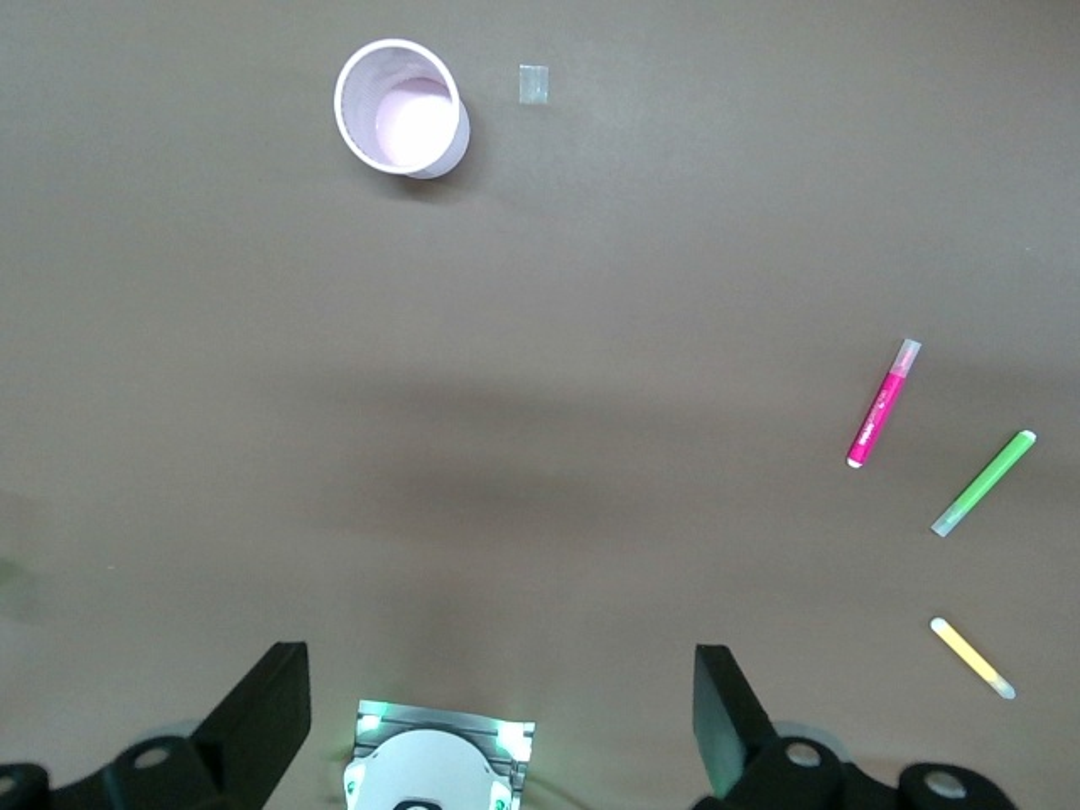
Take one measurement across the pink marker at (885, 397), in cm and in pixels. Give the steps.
True size ≈ 13.2 cm
Edges: (852, 467), (913, 341)
Size in pixels = √((913 − 852)² + (467 − 341)²) = 140 px
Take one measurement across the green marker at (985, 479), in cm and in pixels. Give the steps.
True size ≈ 13.1 cm
Edges: (935, 532), (1031, 432)
Size in pixels = √((1031 − 935)² + (532 − 432)²) = 139 px
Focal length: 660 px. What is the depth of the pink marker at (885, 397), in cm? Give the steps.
Depth = focal length × true size ÷ size in pixels = 660 × 13.2 ÷ 140 = 62.2 cm
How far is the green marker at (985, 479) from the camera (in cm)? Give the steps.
Depth = focal length × true size ÷ size in pixels = 660 × 13.1 ÷ 139 = 62.2 cm
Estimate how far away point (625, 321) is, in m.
0.607
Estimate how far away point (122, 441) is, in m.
0.633
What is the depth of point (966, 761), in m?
0.739
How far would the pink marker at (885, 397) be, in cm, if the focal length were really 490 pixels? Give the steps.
Depth = focal length × true size ÷ size in pixels = 490 × 13.2 ÷ 140 = 46.2 cm
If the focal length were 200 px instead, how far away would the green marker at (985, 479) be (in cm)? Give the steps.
Depth = focal length × true size ÷ size in pixels = 200 × 13.1 ÷ 139 = 18.8 cm
